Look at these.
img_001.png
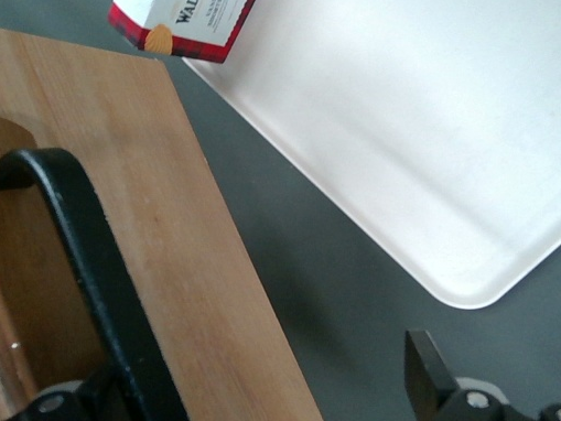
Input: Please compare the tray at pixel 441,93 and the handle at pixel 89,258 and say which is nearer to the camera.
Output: handle
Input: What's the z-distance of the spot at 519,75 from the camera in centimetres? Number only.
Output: 28.1
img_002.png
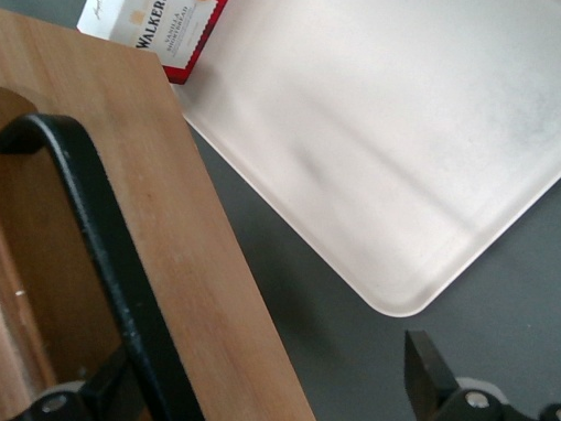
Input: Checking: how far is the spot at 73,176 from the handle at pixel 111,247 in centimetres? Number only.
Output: 2.5
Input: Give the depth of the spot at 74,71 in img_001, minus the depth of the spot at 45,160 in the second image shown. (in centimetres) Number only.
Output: 2.9
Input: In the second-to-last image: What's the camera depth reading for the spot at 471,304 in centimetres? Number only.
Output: 32.8
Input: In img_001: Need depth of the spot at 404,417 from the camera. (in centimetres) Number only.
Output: 38.7
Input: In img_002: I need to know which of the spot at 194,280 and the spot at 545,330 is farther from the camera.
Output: spot at 545,330
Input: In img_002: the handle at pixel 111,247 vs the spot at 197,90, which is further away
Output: spot at 197,90
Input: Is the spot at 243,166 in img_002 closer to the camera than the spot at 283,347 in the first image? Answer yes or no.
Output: no
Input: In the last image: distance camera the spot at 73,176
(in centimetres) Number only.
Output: 12.8
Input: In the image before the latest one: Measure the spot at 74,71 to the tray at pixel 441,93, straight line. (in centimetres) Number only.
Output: 24.5
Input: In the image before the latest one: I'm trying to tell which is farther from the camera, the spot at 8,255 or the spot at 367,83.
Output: spot at 367,83
